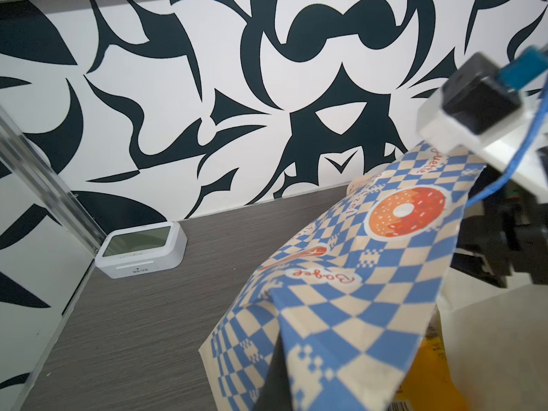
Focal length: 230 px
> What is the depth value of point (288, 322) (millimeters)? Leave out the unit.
82
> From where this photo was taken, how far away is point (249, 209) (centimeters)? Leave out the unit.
54
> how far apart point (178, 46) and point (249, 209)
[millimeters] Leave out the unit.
315
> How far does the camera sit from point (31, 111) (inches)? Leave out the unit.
17
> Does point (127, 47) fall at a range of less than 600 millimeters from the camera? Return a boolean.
true
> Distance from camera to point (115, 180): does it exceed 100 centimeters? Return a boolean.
false
